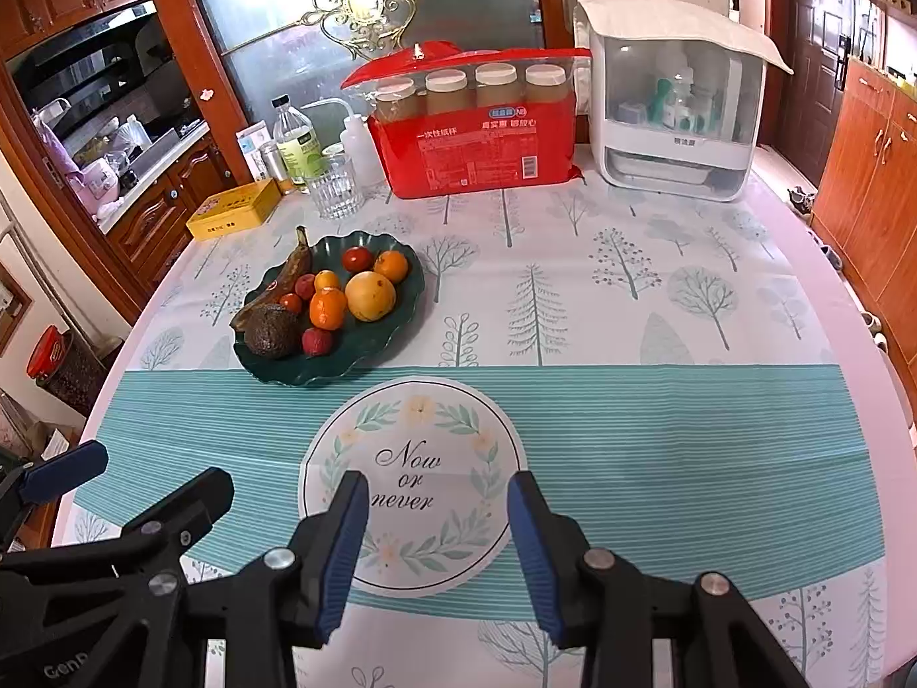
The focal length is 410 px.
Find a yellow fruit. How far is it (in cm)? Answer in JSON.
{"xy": [371, 292], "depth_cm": 40.9}
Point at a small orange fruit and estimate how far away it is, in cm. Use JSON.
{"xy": [327, 304], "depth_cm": 40.2}
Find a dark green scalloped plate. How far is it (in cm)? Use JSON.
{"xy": [356, 340], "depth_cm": 42.9}
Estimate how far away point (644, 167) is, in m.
0.483
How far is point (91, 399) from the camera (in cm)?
109.5
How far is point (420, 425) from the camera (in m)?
0.364
